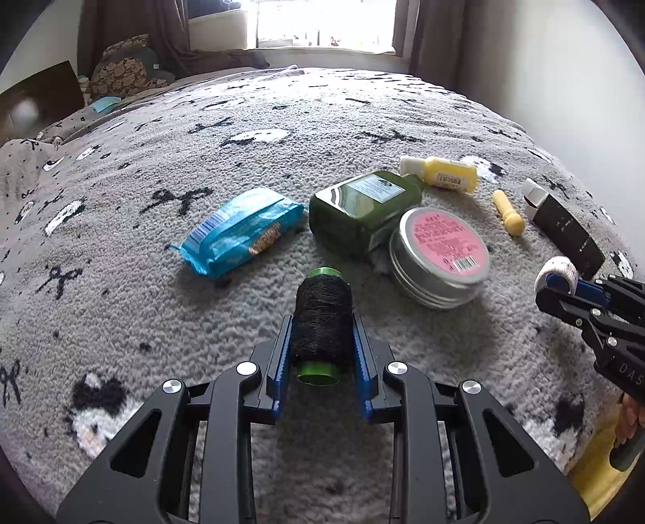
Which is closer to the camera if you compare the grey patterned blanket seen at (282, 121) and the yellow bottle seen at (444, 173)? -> yellow bottle
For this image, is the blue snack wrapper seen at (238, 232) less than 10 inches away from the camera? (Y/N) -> Y
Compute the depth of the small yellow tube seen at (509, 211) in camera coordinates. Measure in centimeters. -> 19.4
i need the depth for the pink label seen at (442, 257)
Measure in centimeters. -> 12.9
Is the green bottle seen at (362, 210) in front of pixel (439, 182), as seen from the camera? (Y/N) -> Y
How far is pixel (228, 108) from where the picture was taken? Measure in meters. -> 0.405
